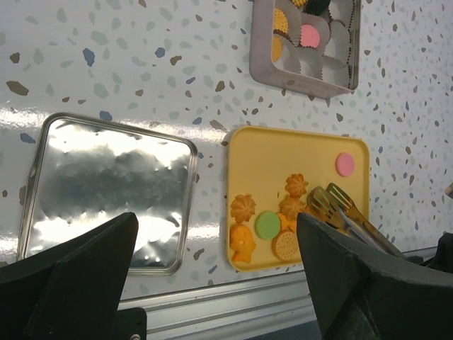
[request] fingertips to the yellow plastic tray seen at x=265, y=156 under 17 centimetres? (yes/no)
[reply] No
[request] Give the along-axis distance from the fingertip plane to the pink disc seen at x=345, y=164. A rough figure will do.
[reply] Around 11 inches
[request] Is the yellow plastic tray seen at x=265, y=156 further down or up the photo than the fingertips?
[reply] Up
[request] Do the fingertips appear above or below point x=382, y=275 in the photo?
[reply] Above
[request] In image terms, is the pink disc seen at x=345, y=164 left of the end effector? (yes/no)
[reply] No
